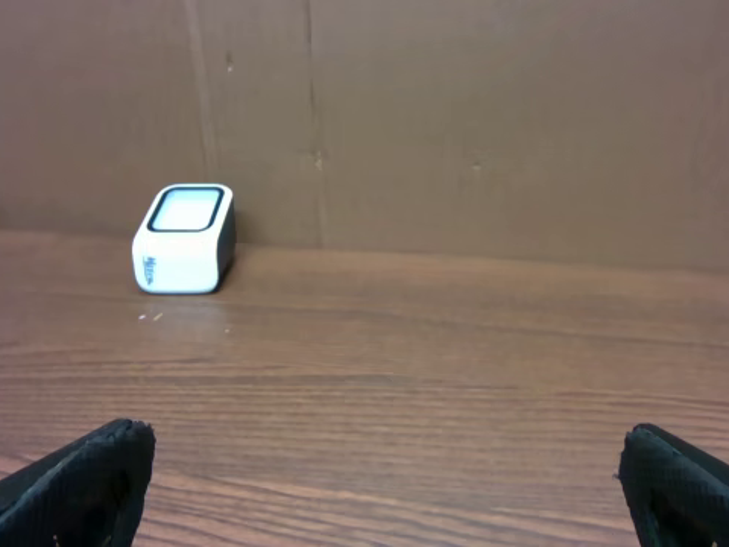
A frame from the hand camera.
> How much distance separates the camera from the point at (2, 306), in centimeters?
It's roughly 52.9 centimeters from the lens.
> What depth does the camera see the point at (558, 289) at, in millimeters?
Close to 540 millimeters.
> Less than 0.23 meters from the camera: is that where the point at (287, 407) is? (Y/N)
N
